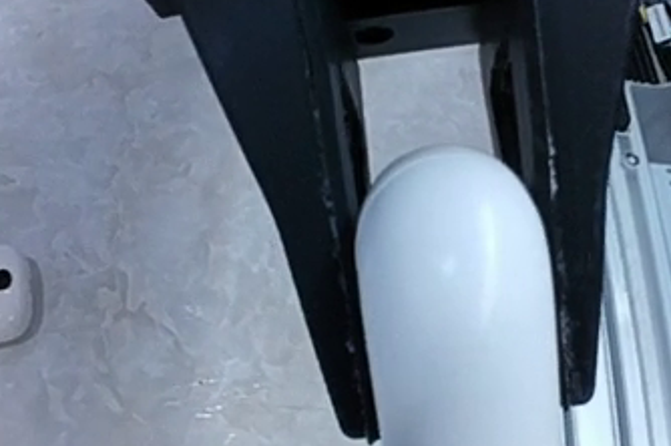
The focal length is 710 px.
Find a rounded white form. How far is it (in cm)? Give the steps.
Location: (451, 240)
Edge pixels: (372, 381), (558, 362)
Apparent size = sqrt((558 - 372)^2 + (381 - 362)^2) = 187 px
Real size ≈ 2.2 cm
Distance = focal length * real size / apparent size = 710 * 2.2 / 187 = 8.4 cm
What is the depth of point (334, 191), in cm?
9.2
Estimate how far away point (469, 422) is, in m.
0.076
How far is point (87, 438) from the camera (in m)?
0.294
